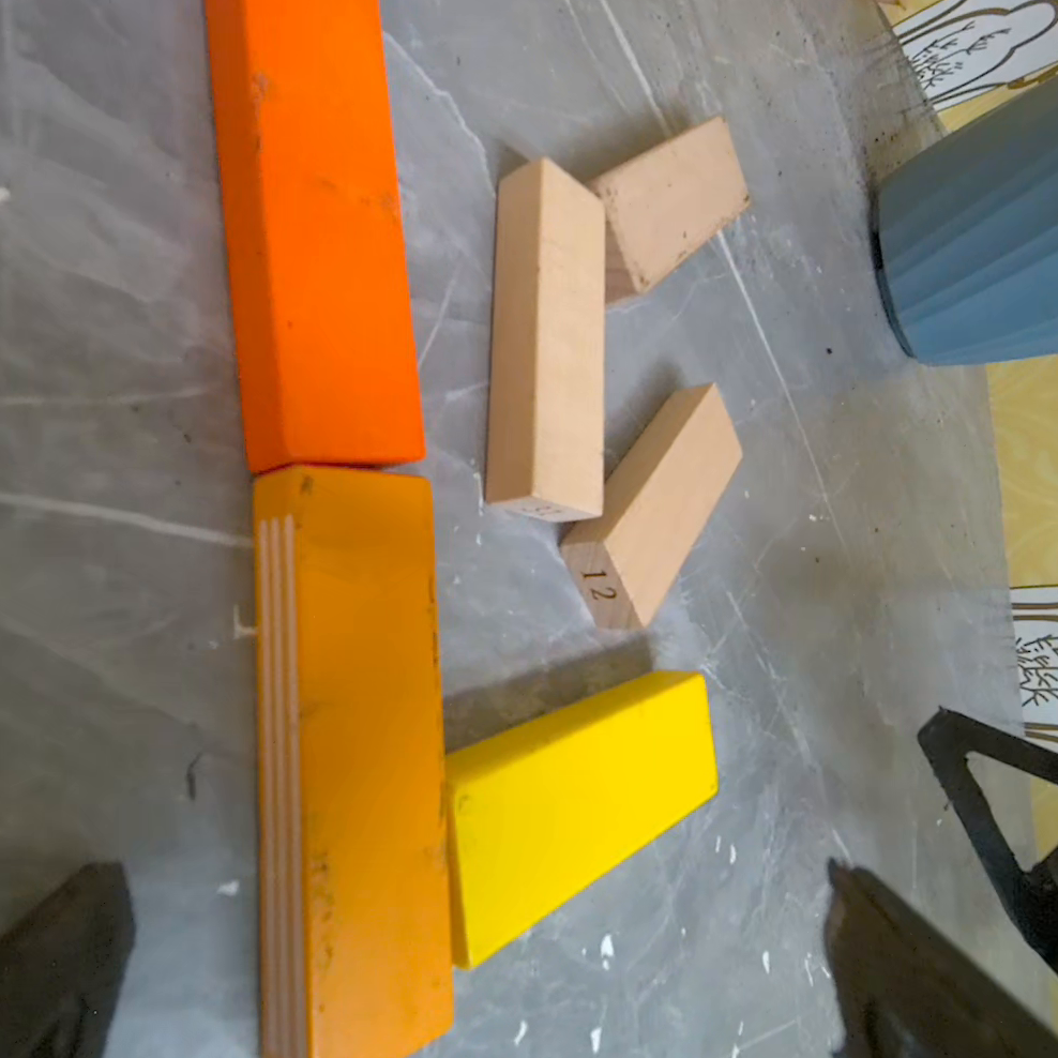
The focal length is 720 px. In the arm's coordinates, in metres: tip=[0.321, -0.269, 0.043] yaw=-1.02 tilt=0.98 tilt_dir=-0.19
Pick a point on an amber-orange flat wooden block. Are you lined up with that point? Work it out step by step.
Amber-orange flat wooden block: pixel (352, 770)
Spot straight below the gripper: (358, 871)
Error right in the image ≈ -0.001 m
Error up in the image ≈ 0.014 m
Image right, in the arm's axes = (cos(yaw), sin(yaw)) = (cos(-1.02), sin(-1.02)) = (0.523, -0.852)
Image up, in the arm's axes = (-sin(yaw), cos(yaw)) = (0.852, 0.523)
Move = error right × image right + error up × image up = -0.001 × (0.523, -0.852) + 0.014 × (0.852, 0.523) = (0.011, 0.008) m
New position = tip + move = (0.321, -0.269) + (0.011, 0.008) = (0.332, -0.261) m
Length of the move = √(0.011² + 0.008²) = 0.014 m
Lined up (within 0.02 m)? 0.014 < 0.02, so yes
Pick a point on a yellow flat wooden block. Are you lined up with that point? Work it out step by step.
Yellow flat wooden block: pixel (574, 813)
Spot straight below the gripper: (358, 871)
Error right in the image ≈ 0.052 m
Error up in the image ≈ 0.001 m
Image right, in the arm's axes = (cos(yaw), sin(yaw)) = (cos(-1.02), sin(-1.02)) = (0.523, -0.852)
Image up, in the arm's axes = (-sin(yaw), cos(yaw)) = (0.852, 0.523)
Move = error right × image right + error up × image up = 0.052 × (0.523, -0.852) + 0.001 × (0.852, 0.523) = (0.028, -0.044) m
New position = tip + move = (0.321, -0.269) + (0.028, -0.044) = (0.349, -0.313) m
Length of the move = √(0.028² + (-0.044)²) = 0.052 m
Lined up (within 0.02 m)? 0.052 ≥ 0.02, so no
